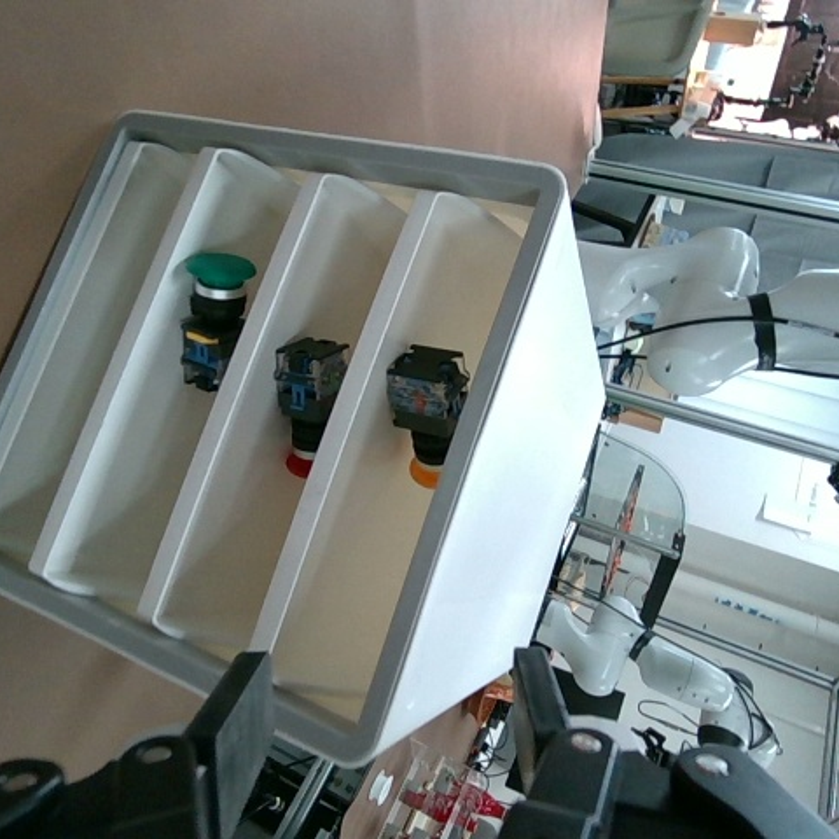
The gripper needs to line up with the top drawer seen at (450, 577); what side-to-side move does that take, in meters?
0.016 m to the right, approximately.
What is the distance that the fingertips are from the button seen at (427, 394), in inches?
8.1 in away.
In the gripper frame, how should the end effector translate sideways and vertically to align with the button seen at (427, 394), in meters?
You'd move 0.005 m to the right and 0.063 m up.
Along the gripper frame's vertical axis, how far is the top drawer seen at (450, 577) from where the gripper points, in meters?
It's 0.021 m down.
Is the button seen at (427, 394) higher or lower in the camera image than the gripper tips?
The button seen at (427, 394) is higher in the camera image.
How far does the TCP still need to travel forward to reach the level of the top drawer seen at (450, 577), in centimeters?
14.8 cm from the fingertips.
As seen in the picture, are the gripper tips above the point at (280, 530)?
No.
